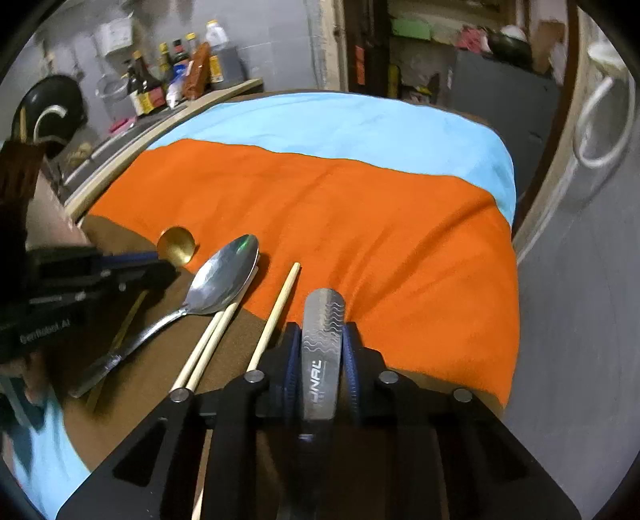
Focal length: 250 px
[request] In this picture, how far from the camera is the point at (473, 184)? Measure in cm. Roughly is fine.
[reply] 17 cm
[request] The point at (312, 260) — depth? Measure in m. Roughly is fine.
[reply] 0.15 m
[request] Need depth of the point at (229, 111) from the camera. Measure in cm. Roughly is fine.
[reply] 31 cm
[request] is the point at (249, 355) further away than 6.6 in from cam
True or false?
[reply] false
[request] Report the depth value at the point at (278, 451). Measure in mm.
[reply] 84 mm
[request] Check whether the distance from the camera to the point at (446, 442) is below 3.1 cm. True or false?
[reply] false
